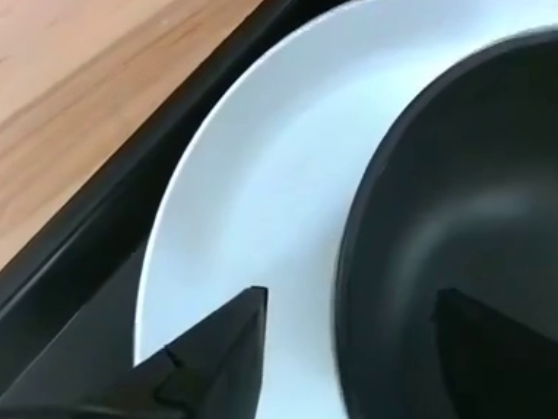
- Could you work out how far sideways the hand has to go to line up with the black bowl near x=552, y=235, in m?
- right: 0.064 metres
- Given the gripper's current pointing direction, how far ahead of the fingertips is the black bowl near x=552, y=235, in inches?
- 1.7 inches
